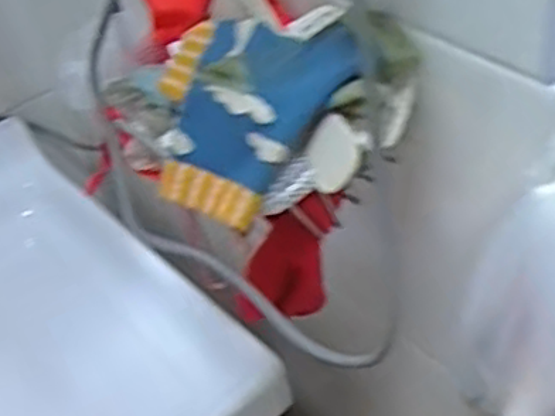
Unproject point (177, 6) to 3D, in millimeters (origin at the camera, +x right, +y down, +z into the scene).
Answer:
(-69, -142, 583)

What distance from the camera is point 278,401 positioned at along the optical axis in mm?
735

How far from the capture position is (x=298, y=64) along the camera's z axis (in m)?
0.47

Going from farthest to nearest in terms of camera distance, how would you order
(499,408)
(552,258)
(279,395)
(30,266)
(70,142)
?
(70,142), (30,266), (279,395), (499,408), (552,258)

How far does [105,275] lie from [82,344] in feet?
0.26

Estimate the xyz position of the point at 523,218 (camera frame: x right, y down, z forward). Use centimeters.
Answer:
(13.0, 0.6, 42.2)

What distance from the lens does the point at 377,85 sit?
1.472 feet

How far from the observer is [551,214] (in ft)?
1.34

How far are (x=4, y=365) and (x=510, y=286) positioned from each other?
642mm

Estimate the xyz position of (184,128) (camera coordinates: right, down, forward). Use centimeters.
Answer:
(-5.1, -4.5, 46.5)

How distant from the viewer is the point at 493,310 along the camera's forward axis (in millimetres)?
477

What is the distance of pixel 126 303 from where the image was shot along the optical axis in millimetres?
937

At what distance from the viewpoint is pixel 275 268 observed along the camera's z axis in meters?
0.55

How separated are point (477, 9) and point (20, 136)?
0.63 m

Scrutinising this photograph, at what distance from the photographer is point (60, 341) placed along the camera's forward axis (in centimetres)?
93.8

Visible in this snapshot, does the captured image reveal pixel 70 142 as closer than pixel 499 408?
No

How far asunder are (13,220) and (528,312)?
0.70m

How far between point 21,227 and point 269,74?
59.8 centimetres

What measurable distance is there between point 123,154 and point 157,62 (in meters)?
0.07

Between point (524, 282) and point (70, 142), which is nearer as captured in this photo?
point (524, 282)

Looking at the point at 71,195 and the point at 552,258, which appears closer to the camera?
the point at 552,258

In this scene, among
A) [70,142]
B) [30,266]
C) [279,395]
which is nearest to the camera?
[279,395]

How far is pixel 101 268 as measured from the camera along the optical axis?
96.3 centimetres
